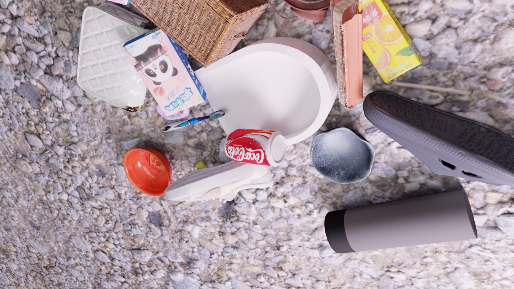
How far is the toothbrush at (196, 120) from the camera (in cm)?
76.8
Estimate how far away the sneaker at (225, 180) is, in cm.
76.9
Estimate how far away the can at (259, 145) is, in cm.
67.6
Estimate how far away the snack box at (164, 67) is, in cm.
68.4
